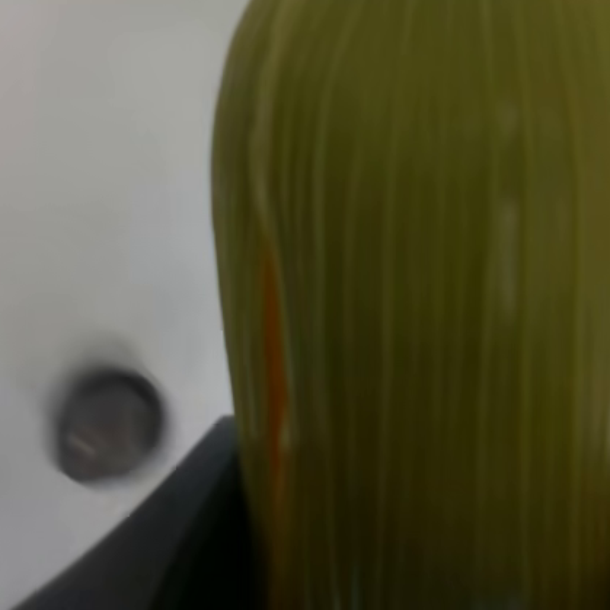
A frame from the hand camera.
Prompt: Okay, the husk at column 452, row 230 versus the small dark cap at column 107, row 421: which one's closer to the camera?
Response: The husk.

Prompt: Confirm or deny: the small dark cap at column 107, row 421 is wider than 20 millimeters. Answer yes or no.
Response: Yes.

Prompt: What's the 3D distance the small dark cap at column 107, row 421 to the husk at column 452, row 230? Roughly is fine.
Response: 22 centimeters.

